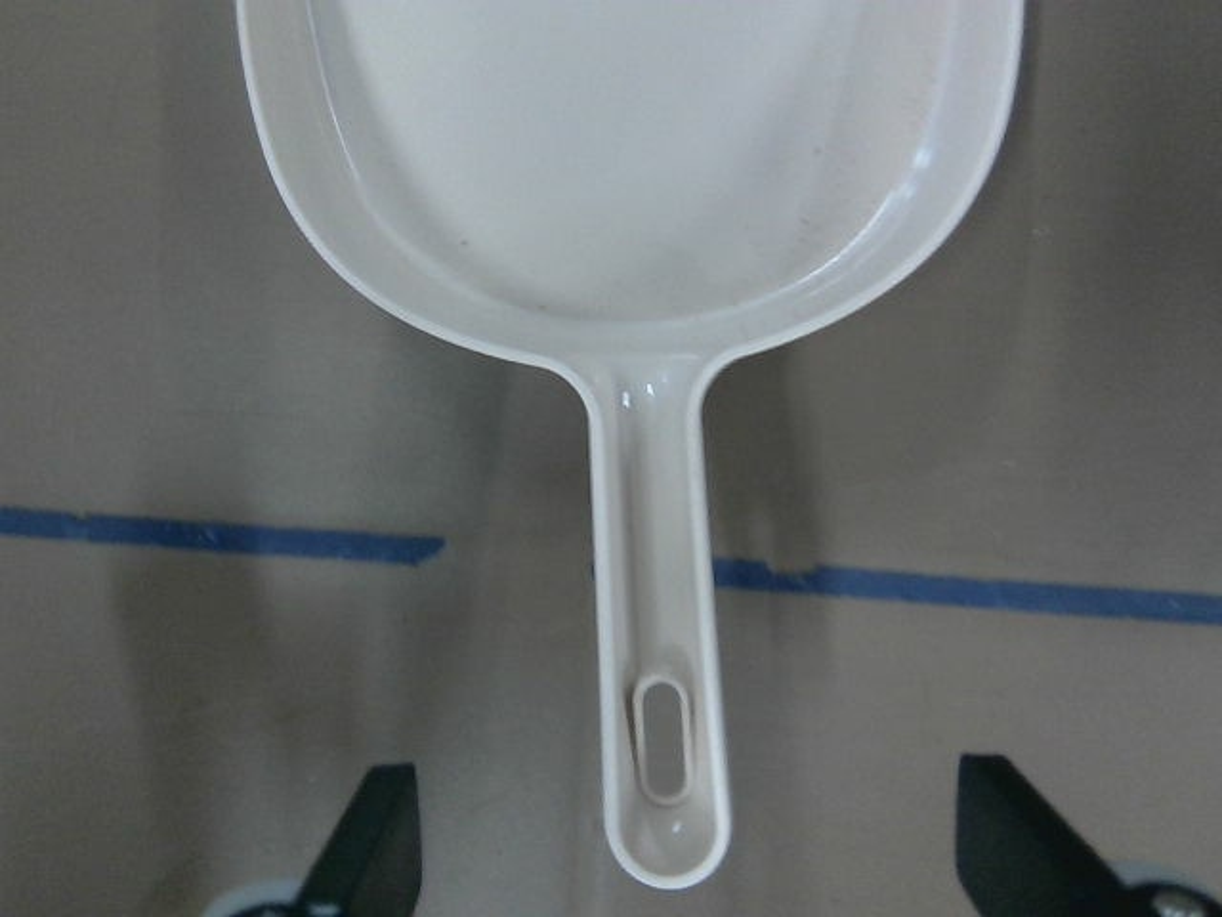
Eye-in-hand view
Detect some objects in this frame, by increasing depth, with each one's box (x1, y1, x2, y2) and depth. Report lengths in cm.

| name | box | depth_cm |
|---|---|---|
| blue tape strip | [714, 560, 1222, 625] | 28.7 |
| white plastic pan | [237, 0, 1022, 888] | 28.9 |
| blue tape strip | [0, 506, 445, 565] | 31.1 |

